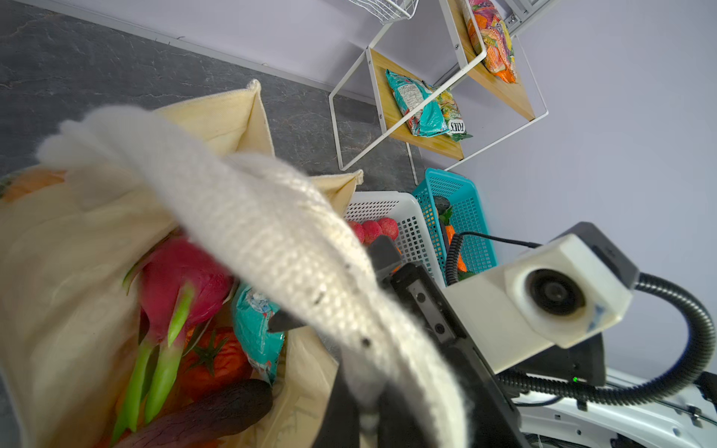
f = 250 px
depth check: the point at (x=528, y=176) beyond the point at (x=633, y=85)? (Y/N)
Y.
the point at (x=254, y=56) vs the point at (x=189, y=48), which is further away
The point at (x=254, y=56).
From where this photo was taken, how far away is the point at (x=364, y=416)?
69 mm.
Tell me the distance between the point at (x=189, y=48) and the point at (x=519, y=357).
642 mm.
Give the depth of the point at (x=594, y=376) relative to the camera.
162 mm.
